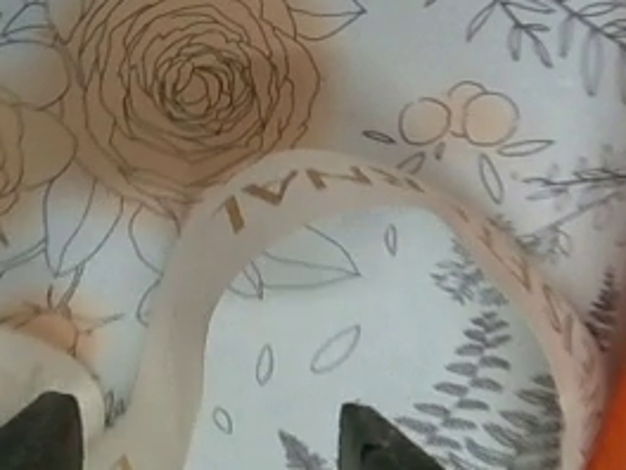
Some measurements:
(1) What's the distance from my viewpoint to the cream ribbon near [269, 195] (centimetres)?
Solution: I'd estimate 15.4 centimetres.
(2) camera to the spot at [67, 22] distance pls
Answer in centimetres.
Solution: Its depth is about 13.8 centimetres.
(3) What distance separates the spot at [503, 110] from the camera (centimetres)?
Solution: Maybe 15.6 centimetres.
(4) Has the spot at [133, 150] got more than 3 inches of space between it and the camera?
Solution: Yes
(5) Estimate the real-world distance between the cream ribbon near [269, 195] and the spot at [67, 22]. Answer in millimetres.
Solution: Approximately 42 millimetres.
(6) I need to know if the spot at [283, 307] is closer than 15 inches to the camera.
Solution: Yes
